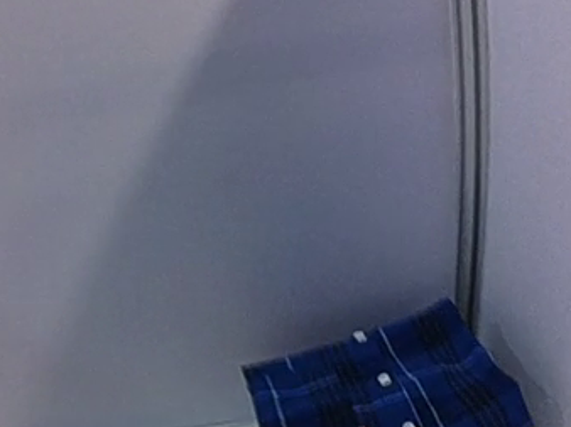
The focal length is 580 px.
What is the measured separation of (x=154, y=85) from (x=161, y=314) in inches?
11.42

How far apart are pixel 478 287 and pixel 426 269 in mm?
81

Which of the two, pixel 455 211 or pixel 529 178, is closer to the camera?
pixel 529 178

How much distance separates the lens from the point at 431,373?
0.591 m

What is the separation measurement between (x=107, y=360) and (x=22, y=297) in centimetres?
14.2

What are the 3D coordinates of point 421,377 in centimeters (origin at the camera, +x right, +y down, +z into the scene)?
(14.6, 17.2, 58.4)

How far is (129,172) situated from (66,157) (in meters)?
0.072

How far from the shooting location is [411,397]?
0.557 meters

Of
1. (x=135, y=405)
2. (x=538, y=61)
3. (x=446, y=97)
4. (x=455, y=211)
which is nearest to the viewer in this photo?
(x=538, y=61)

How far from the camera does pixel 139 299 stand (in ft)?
2.260

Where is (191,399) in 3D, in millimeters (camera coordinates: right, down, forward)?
(-129, 261, 774)

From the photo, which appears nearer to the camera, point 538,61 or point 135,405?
point 538,61

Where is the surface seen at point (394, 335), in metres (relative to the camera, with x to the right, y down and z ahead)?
(0.130, 0.142, 0.665)

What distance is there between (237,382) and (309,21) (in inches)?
18.99

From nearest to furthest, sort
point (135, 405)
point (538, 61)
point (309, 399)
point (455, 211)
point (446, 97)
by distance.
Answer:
point (538, 61)
point (309, 399)
point (446, 97)
point (455, 211)
point (135, 405)

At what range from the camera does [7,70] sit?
0.541m

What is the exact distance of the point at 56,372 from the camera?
72.1cm

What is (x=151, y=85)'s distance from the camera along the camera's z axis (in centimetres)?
57.8

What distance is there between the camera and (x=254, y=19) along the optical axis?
56.5 cm

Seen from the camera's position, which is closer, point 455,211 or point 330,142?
point 330,142

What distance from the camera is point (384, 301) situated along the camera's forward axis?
747 millimetres

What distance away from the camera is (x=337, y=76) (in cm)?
60.6

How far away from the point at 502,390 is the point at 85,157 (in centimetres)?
50.5
